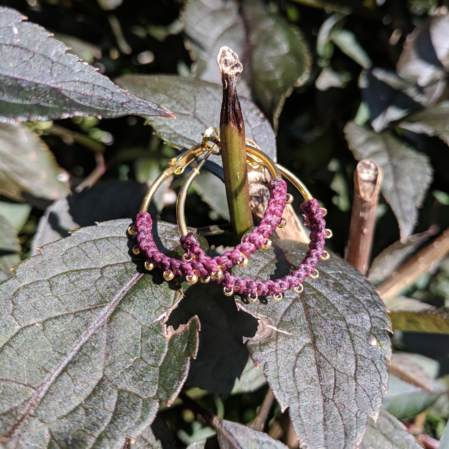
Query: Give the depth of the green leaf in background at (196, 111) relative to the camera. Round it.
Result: It's about 19 cm away.
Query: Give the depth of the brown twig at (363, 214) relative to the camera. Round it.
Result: It's about 20 cm away.
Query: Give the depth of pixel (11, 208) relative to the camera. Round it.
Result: It's about 26 cm away.
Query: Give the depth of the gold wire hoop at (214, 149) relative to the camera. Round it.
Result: It's about 17 cm away.
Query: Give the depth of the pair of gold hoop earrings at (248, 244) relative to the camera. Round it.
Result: It's about 16 cm away.
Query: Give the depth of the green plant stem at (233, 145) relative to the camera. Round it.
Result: It's about 15 cm away.
